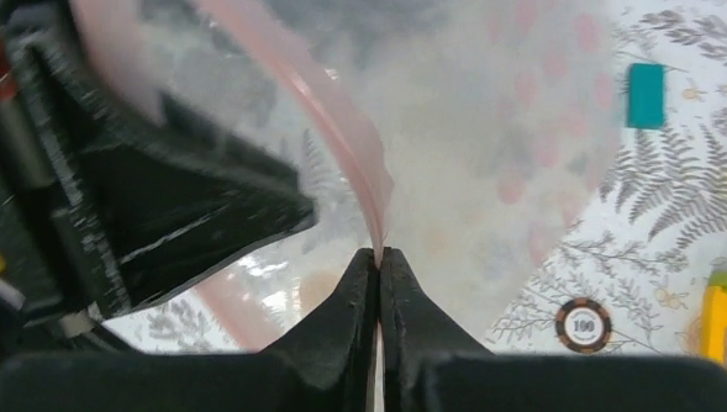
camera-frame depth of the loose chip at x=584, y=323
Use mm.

The camera is 385mm from the loose chip at x=584, y=323.

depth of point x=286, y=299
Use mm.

The camera is 426mm from point x=286, y=299.

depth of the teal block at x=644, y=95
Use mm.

The camera is 403mm from the teal block at x=644, y=95.

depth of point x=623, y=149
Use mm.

The camera is 406mm from point x=623, y=149.

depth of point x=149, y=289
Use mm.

The camera is 190mm from point x=149, y=289.

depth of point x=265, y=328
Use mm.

The camera is 424mm from point x=265, y=328.

